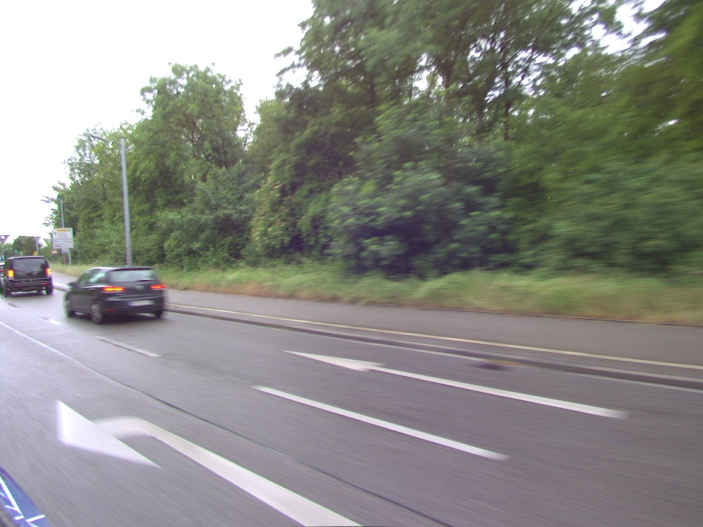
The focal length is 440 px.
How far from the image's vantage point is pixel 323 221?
19.4m

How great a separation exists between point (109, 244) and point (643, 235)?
39.5 m

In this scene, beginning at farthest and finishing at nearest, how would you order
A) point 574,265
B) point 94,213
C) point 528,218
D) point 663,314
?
point 94,213 → point 528,218 → point 574,265 → point 663,314

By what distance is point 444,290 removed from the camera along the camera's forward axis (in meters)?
10.8

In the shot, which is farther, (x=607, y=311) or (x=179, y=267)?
(x=179, y=267)

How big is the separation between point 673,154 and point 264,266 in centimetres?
1683

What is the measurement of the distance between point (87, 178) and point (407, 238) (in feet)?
163

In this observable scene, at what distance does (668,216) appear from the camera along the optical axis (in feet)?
30.2

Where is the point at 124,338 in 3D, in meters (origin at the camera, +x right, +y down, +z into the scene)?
(-4.97, 1.59, 9.54)

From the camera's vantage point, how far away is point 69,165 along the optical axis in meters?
50.8

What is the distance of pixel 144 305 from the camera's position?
10458mm

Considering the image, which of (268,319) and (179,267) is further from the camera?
(179,267)

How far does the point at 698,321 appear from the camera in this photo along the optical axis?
7390 mm

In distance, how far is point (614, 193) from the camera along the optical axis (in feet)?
34.8

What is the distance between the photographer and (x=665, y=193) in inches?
337

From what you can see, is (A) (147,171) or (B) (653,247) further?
(A) (147,171)

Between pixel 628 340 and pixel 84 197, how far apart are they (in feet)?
193

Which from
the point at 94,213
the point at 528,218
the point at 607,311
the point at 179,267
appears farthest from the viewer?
the point at 94,213

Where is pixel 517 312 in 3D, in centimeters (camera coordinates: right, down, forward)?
(355, 102, 941)

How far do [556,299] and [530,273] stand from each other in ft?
10.6

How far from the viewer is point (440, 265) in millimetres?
12526

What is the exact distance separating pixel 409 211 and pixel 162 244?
21732mm

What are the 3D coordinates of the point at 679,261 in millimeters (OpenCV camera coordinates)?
(6963, -36, 9359)
